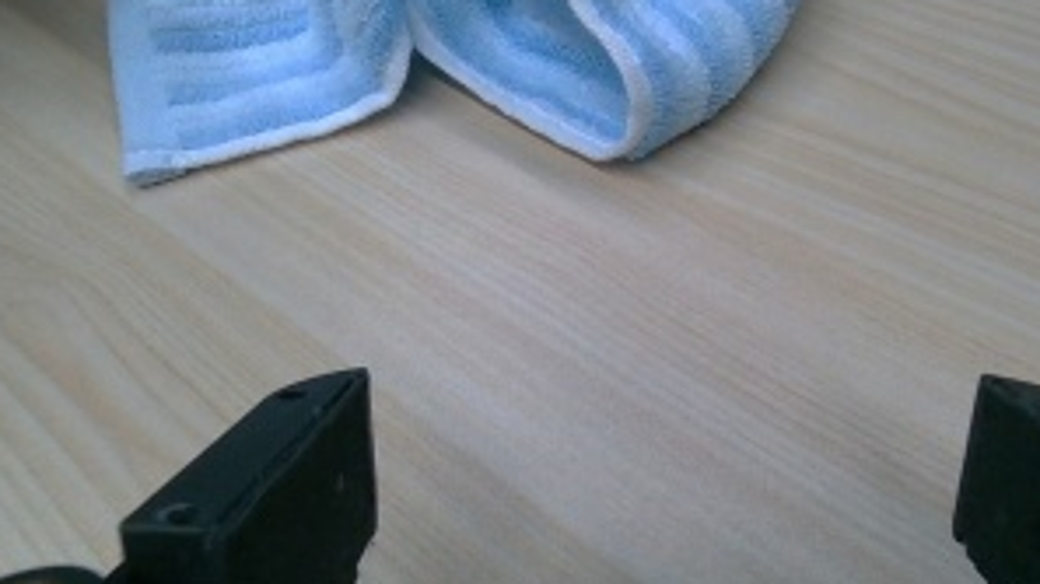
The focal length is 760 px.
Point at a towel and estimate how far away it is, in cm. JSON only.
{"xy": [604, 29], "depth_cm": 16.6}
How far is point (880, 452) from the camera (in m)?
0.14
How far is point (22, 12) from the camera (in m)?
0.24
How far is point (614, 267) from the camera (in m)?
0.17
